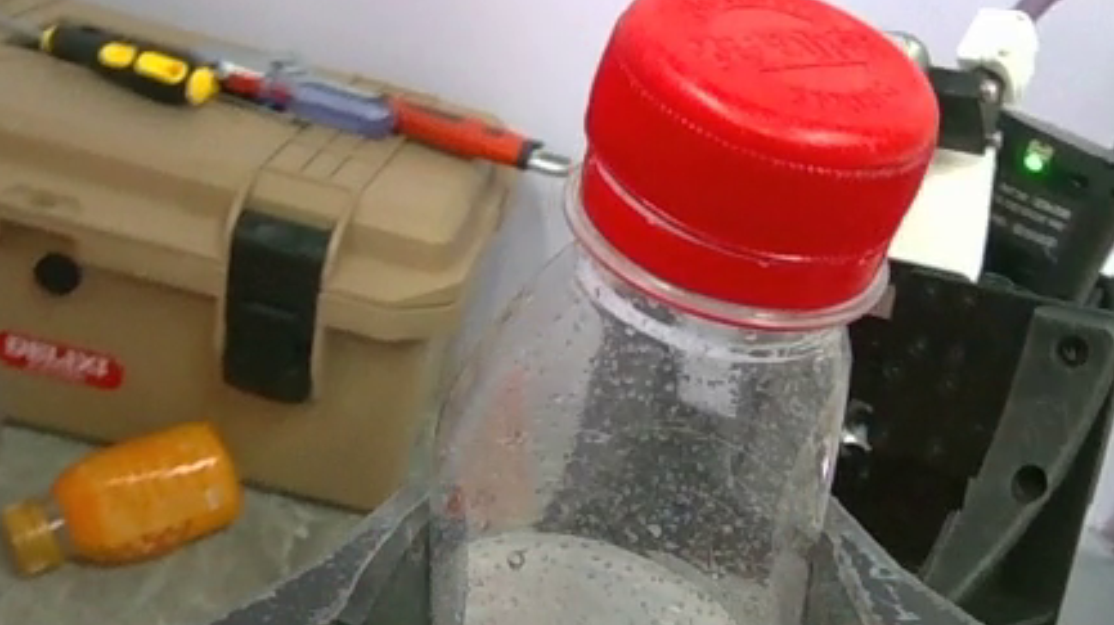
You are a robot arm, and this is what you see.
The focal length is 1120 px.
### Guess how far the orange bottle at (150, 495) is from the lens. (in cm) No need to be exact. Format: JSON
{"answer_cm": 61}

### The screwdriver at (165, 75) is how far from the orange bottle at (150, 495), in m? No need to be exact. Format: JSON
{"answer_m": 0.24}

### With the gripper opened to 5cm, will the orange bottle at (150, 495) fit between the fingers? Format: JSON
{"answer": false}

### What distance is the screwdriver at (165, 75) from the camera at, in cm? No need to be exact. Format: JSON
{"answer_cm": 63}

